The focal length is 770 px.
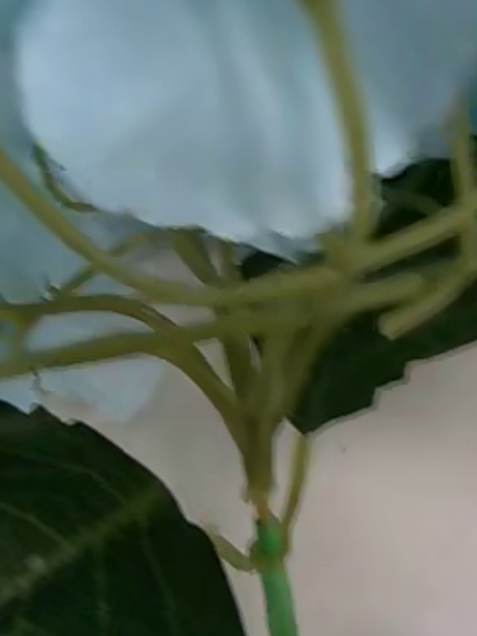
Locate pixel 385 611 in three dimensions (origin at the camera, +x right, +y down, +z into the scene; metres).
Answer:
(0.032, 0.065, 0.169)

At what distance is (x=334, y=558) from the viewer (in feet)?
0.537

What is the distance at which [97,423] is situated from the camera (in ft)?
0.471

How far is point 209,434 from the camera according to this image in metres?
0.153

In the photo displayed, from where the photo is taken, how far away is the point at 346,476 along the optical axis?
0.523 ft

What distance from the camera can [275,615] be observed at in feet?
0.533

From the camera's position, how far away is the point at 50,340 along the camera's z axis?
138mm

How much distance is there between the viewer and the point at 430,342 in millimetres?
153

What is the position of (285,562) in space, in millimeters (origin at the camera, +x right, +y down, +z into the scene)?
(10, 52, 162)

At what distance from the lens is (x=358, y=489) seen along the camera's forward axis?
0.527 ft

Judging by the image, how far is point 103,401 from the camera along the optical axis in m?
0.143
